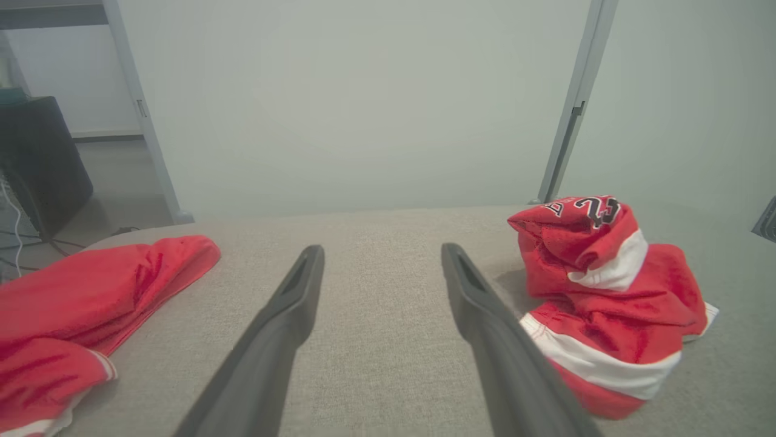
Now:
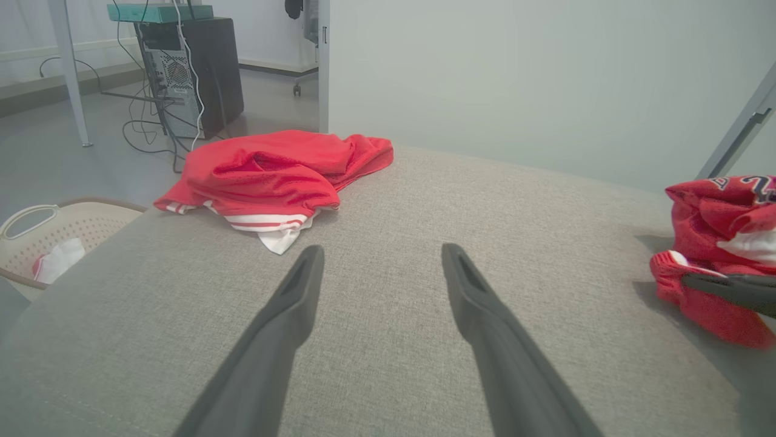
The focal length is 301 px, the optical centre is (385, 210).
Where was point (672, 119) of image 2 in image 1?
[513, 127]
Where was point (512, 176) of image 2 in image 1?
[365, 237]
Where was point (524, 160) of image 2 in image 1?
[398, 192]
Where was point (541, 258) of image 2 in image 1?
[385, 361]
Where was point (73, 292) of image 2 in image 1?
out of view
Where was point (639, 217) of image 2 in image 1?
[492, 252]
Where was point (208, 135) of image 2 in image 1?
[44, 237]
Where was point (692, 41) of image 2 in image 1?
[509, 57]
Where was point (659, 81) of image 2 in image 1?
[492, 96]
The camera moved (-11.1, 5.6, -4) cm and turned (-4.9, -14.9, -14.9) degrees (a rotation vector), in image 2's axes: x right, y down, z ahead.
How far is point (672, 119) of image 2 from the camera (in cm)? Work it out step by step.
In image 1: (513, 127)
Lens distortion: too large to triangulate
Estimated depth ≈ 64.7 cm
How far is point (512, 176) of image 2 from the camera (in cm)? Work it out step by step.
In image 1: (365, 237)
Lens distortion: small
Corrected for the turn = (365, 237) rotated by (4.9, 14.9, 14.9) degrees = (440, 216)
Disparity in x = 440 - 512 = -72 px
Pixels from centre = 440 - 385 = 55 px
Depth = (focal length × move right - pixels from centre × move ahead) / disparity = (301 × (-11.1) - 55 × (-4)) / (-72) = (-3341.1 - (-220)) / (-72) = -3121.1 / (-72) = 43.3 cm
